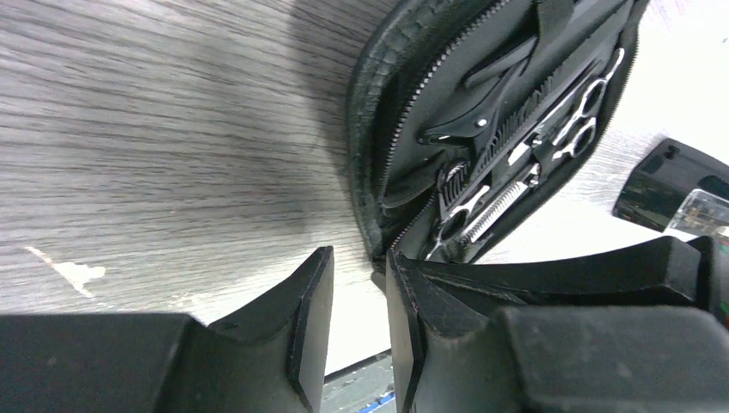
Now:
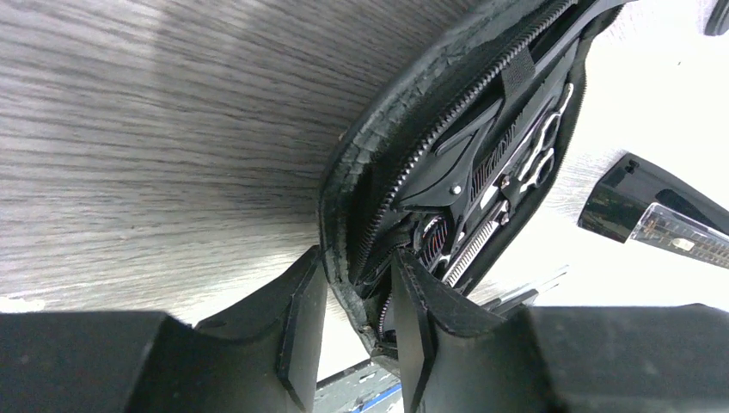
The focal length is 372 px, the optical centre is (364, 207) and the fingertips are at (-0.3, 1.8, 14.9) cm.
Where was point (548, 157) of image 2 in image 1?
[589, 126]
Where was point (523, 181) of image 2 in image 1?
[558, 146]
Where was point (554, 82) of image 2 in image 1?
[601, 41]
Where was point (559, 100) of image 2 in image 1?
[606, 65]
